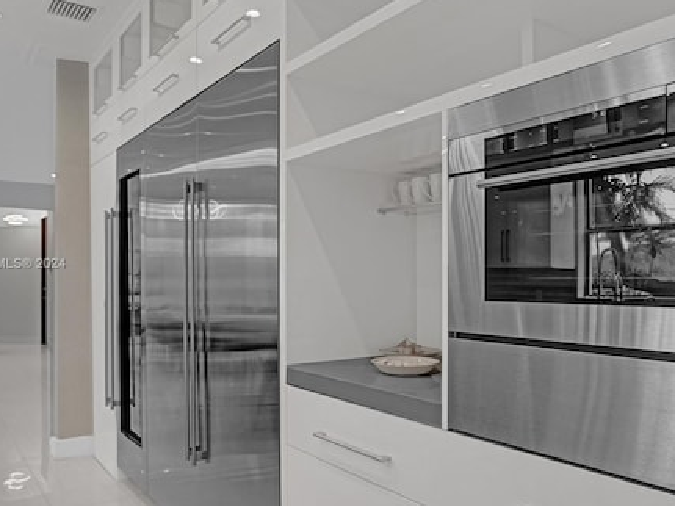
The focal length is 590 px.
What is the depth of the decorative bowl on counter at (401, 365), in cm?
169.5
